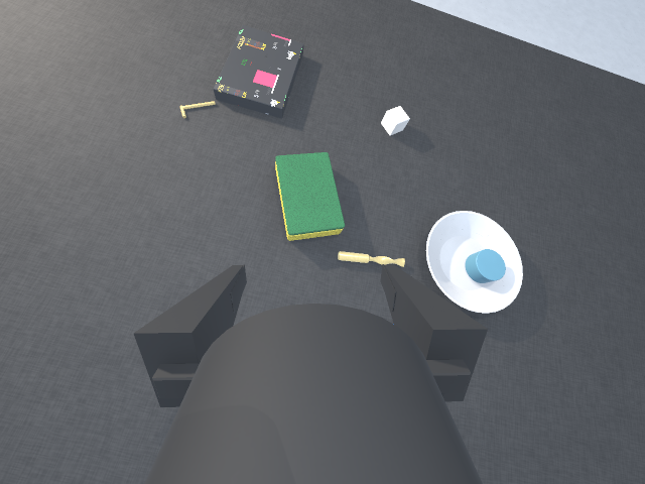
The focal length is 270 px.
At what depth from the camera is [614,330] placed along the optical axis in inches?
15.63

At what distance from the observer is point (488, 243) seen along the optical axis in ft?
1.307

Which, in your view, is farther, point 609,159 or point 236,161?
point 609,159

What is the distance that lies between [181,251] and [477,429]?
0.414 m

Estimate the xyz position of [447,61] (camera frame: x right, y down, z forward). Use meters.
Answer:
(0.237, -0.342, 0.518)

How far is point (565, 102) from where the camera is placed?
0.535 meters

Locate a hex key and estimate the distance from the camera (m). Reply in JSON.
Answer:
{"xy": [195, 106], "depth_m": 0.397}

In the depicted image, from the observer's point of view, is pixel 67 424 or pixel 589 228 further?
pixel 589 228

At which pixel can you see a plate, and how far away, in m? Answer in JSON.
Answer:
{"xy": [455, 252], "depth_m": 0.390}

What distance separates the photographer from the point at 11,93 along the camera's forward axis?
14.26 inches

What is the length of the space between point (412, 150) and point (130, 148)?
408 millimetres

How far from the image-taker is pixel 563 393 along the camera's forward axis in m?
0.356

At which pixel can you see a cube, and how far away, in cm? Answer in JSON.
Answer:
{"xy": [395, 120], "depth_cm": 41.7}

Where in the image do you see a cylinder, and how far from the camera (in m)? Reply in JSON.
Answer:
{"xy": [485, 266], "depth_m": 0.362}

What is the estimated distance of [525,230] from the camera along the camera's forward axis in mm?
426

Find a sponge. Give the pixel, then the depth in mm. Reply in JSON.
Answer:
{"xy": [308, 196], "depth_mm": 354}

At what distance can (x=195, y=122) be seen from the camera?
1.287 ft

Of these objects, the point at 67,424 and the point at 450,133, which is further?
the point at 450,133

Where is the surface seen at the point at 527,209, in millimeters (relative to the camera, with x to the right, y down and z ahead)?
(329, -53, 440)

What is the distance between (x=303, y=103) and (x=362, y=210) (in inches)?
7.82

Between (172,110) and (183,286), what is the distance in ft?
0.841

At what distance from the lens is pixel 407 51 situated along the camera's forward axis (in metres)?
0.508
